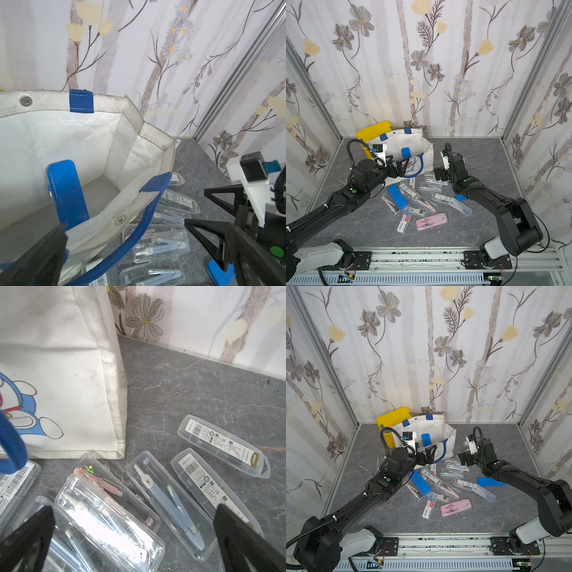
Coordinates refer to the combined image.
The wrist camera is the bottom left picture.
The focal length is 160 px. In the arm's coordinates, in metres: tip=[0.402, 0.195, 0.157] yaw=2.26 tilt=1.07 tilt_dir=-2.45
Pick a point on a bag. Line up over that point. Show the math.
Bag: at (60, 360)
Spot straight below the gripper: (132, 531)
Gap right in the image ≈ -0.060 m
Gap up in the image ≈ 0.104 m
Image right, in the arm's axes = (cos(yaw), sin(yaw)) = (cos(2.26), sin(2.26)) = (-0.636, 0.772)
Image up, in the arm's axes = (-sin(yaw), cos(yaw)) = (-0.772, -0.636)
Move = gap right × image right + gap up × image up = -0.060 × (-0.636, 0.772) + 0.104 × (-0.772, -0.636) = (-0.042, -0.112) m
Target = tip + move = (0.402, 0.195) + (-0.042, -0.112) = (0.360, 0.083) m
Length of the move = √((-0.042)² + (-0.112)²) = 0.120 m
Lined up already (within 0.02 m)? 0.120 ≥ 0.02, so no
